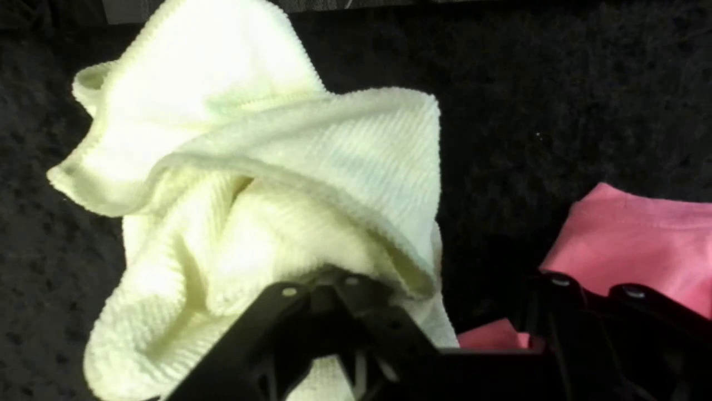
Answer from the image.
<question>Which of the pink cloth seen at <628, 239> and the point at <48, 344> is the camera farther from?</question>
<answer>point at <48, 344></answer>
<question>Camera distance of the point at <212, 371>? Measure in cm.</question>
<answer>8.7</answer>
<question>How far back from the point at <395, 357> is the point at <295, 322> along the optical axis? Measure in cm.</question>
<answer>2.3</answer>
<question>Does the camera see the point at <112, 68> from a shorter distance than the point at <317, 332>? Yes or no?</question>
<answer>No.</answer>
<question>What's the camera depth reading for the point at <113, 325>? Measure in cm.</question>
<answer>13.5</answer>
